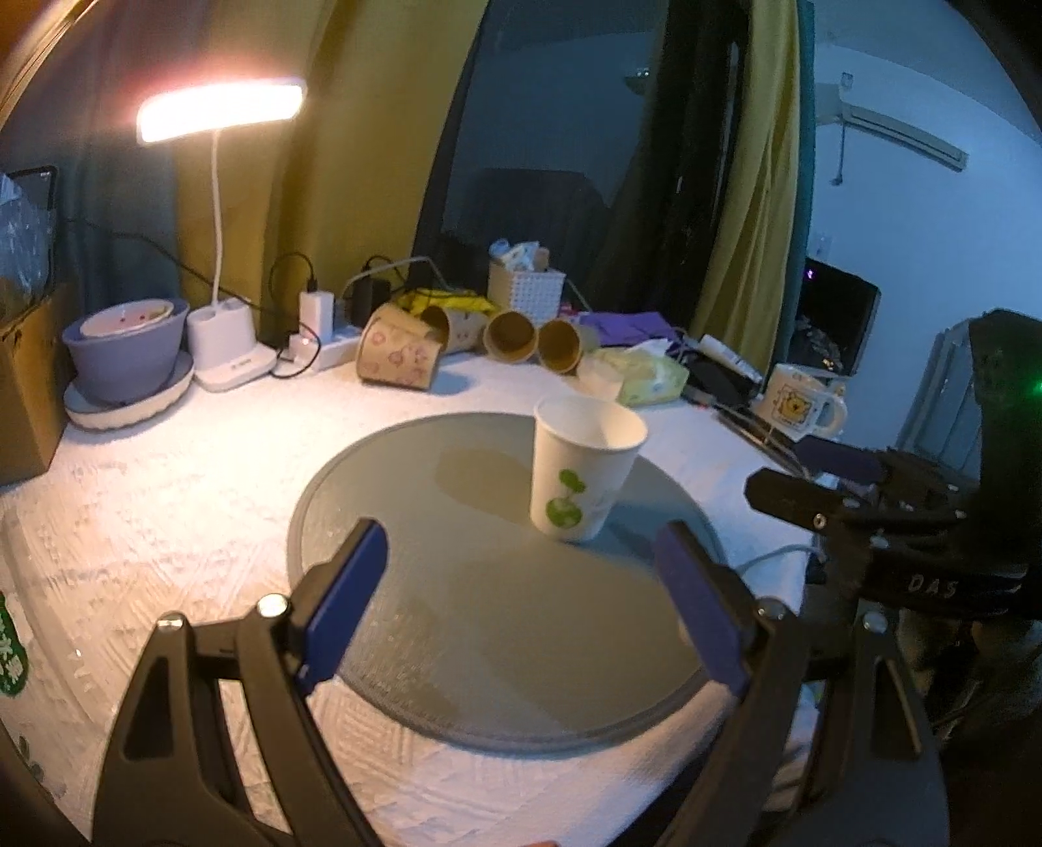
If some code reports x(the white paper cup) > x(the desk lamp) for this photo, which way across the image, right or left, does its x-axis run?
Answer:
Right.
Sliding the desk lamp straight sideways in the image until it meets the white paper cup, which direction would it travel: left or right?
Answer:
Right.
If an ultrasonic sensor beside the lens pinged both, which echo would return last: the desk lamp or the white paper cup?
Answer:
The desk lamp.
